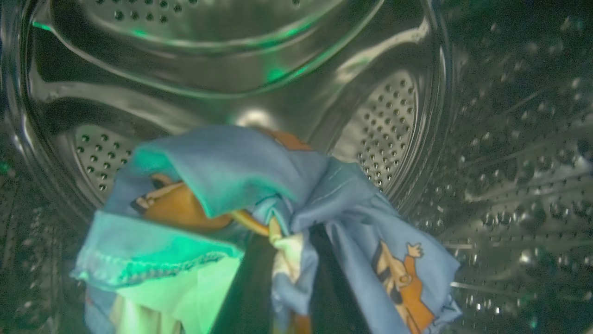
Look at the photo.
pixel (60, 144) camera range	24.4 cm
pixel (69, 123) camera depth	23.9 cm
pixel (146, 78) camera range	23.5 cm
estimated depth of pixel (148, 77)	23.4 cm
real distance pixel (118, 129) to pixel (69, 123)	4.9 cm
